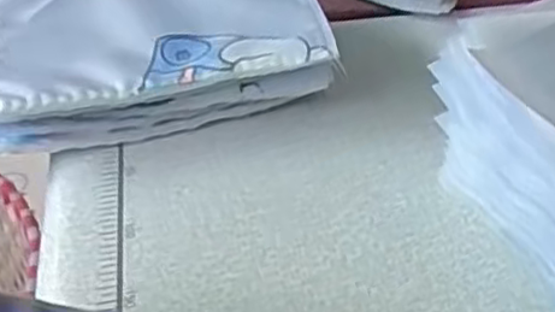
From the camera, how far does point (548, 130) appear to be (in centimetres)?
35.2

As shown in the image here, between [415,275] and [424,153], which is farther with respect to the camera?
[424,153]

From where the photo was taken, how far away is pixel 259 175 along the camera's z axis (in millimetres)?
484

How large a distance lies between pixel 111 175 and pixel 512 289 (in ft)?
0.818

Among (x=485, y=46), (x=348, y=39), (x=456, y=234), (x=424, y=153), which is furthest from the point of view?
(x=348, y=39)

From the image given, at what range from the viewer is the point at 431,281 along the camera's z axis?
402mm

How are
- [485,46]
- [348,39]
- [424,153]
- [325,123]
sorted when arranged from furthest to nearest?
[348,39] > [325,123] > [424,153] > [485,46]

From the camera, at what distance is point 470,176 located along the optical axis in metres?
0.436

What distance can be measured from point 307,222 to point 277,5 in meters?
0.161

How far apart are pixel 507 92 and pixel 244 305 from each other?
6.89 inches

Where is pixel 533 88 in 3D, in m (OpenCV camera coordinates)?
(0.125, -0.034, 0.365)

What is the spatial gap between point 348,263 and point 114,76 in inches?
7.11

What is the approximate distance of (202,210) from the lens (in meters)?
0.458

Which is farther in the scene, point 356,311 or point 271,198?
point 271,198

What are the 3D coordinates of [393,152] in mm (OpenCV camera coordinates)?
(73, -3, 483)

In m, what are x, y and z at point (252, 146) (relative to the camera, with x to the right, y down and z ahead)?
(-0.015, -0.006, 0.507)

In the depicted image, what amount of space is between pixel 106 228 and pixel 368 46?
0.823 ft

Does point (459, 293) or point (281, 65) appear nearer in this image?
point (459, 293)

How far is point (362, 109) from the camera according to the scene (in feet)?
1.724

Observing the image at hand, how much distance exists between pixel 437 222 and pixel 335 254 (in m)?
0.065

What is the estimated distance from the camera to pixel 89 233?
0.451 m

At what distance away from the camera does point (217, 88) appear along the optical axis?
494mm

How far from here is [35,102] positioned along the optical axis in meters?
0.471
